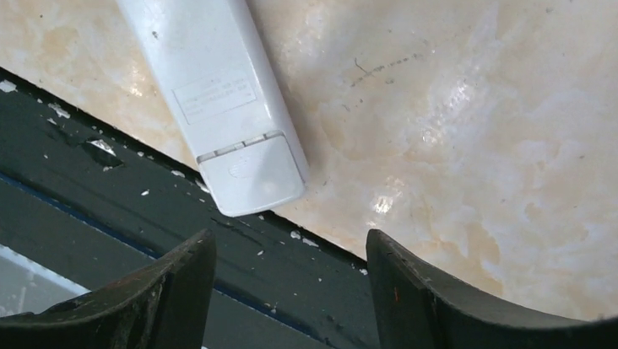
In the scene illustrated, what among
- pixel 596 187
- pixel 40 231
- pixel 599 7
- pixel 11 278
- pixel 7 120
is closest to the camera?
pixel 599 7

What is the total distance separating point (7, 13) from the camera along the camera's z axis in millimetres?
189

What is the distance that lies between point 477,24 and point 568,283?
0.494 feet

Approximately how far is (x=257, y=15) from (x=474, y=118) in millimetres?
114

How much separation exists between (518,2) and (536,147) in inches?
2.63

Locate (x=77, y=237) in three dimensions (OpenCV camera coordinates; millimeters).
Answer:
(-149, 40, 229)

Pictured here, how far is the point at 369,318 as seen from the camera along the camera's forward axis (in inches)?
8.92

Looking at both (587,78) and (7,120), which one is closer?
(587,78)

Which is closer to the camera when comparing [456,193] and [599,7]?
[599,7]

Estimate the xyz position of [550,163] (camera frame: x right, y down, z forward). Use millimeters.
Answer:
(118, -6, 179)

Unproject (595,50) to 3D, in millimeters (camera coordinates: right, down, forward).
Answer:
(123, -53, 159)

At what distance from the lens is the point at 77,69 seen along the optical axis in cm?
19.5

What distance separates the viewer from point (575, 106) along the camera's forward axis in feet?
0.553

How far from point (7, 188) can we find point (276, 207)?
0.172 metres

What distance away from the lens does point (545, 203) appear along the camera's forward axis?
0.187m

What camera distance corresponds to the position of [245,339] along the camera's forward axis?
9.53 inches

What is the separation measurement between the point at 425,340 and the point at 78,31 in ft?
0.694

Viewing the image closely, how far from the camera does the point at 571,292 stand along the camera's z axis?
0.668 ft

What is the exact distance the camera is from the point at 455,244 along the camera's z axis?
0.202m

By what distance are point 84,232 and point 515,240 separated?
0.839 feet

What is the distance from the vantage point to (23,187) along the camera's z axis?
0.223m

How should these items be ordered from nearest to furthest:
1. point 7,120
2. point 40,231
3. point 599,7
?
point 599,7
point 7,120
point 40,231

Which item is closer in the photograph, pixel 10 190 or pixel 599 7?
pixel 599 7
